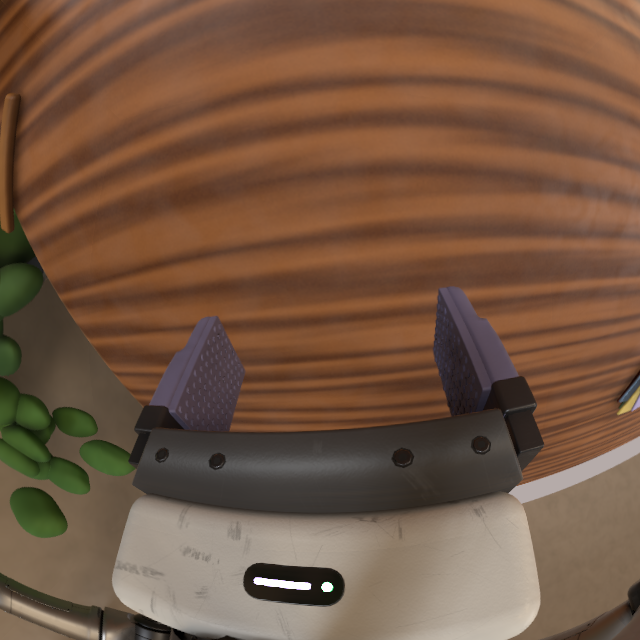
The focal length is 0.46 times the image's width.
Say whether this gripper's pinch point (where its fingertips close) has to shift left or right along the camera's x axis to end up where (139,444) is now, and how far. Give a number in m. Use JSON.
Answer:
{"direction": "left", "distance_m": 0.063}

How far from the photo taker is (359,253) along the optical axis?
22.2cm

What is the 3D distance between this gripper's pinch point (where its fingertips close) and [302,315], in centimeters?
13.4

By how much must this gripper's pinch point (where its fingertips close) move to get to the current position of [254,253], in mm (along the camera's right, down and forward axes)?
(-56, -59, 95)

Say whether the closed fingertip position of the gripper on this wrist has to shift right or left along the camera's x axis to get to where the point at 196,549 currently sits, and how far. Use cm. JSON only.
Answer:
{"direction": "left", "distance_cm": 3.0}

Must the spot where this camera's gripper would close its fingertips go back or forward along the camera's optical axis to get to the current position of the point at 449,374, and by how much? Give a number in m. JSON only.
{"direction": "back", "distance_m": 0.024}

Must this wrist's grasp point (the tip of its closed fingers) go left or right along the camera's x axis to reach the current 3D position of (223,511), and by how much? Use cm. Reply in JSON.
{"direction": "left", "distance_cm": 2.6}

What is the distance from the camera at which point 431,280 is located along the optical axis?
0.234 metres

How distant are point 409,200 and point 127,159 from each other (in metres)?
0.219

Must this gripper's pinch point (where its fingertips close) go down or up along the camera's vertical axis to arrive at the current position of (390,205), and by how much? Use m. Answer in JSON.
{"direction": "up", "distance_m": 0.089}

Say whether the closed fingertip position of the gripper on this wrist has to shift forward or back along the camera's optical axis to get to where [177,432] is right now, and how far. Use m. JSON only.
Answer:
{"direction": "back", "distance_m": 0.060}

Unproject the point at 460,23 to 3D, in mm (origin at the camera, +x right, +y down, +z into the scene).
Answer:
(91, -191, 105)

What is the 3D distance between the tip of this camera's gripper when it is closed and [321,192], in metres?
0.114

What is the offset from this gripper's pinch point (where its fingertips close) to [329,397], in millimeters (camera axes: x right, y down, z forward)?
(7, 85, 209)

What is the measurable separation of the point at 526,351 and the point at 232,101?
370 millimetres

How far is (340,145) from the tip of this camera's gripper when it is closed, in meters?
0.129

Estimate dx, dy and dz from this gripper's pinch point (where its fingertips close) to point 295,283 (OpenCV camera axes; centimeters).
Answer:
(-2.5, -3.7, 11.1)

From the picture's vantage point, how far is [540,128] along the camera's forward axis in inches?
5.58

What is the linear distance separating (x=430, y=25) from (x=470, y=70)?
4.0 centimetres

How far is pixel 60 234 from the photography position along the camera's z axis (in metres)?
0.210
